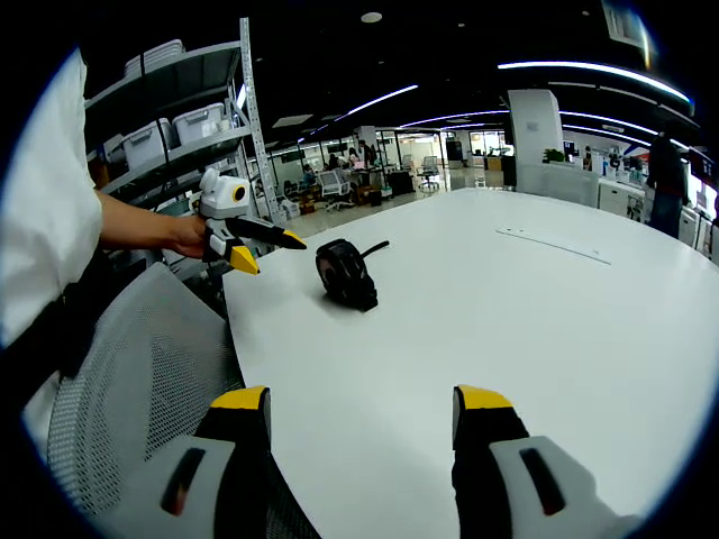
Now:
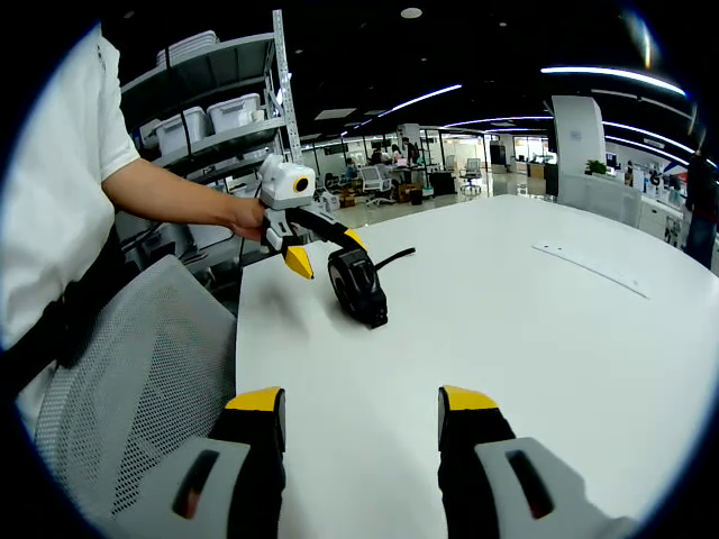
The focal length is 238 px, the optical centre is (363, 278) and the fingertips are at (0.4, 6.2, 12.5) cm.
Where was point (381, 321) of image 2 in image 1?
[372, 303]
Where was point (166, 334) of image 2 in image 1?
[164, 338]
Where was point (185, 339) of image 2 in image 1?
[185, 343]
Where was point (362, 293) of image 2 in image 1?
[353, 279]
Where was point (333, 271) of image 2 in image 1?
[322, 263]
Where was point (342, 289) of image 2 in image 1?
[331, 279]
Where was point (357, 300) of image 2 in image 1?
[349, 286]
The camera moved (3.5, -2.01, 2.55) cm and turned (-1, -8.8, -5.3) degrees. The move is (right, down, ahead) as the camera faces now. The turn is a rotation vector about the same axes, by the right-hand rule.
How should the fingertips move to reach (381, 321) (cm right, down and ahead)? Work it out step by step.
In image 1: (372, 303)
Lens distortion: small
Without the rotation = (372, 303) rotated by (1, 8.8, 5.3) degrees = (407, 302)
Parallax in x = 407 - 381 = 26 px
Pixels from centre = 407 - 363 = 44 px
Depth = (focal length * move right - pixels from centre * move ahead) / parallax = (238 * 3.5 - 44 * 2.55) / 26 = (833 - 112.2) / 26 = 720.8 / 26 = 27.7 cm
Right of the camera = (x - centre x) * depth / focal length = (381 - 363) * 27.7 / 238 = 2.1 cm
Down from the camera = (y - centre y) * depth / focal length = (321 - 278) * 27.7 / 238 = 5.0 cm
From the fingertips = (right, down, depth) - fingertips = (2.1, 5.0, 27.7) - (0.4, 6.2, 12.5) = (1.7, -1.2, 15.2) cm
Is that point where the fingertips would close? no
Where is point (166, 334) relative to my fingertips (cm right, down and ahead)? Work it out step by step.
In image 1: (164, 338)
Lens distortion: too large to triangulate
Depth by eye: about 20.5 cm
Right of the camera: about -23.4 cm
Down from the camera: about 6.7 cm
From the fingertips = (right, down, depth) - fingertips = (-23.4, 6.7, 20.5) - (0.4, 6.2, 12.5) = (-23.8, 0.5, 8.0) cm
Is that point where the fingertips would close? no
